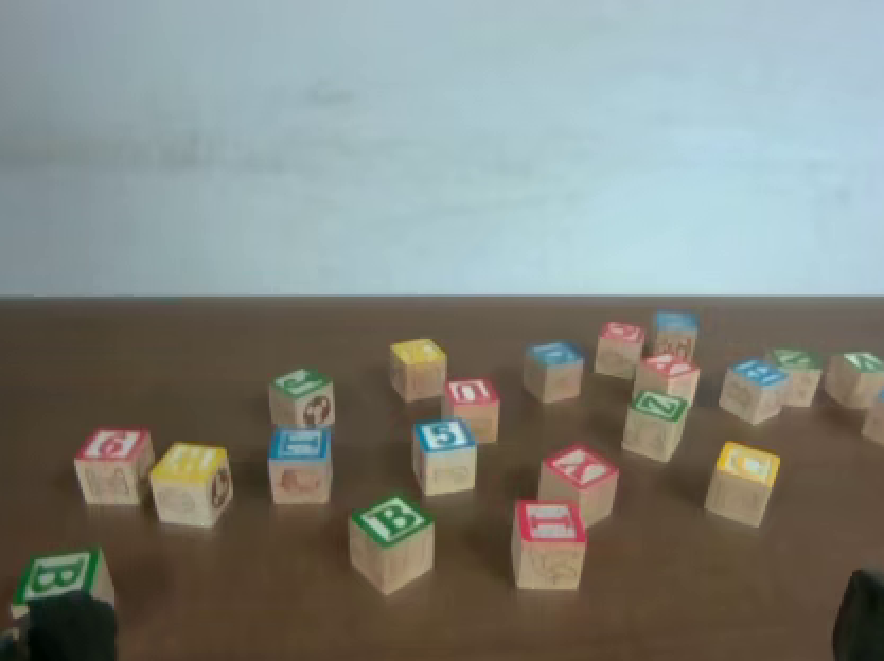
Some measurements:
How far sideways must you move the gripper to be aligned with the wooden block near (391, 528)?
Should be 29 millimetres left.

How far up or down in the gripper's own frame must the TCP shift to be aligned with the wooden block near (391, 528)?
Move 128 millimetres down.

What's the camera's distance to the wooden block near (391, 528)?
Estimated at 319 millimetres.

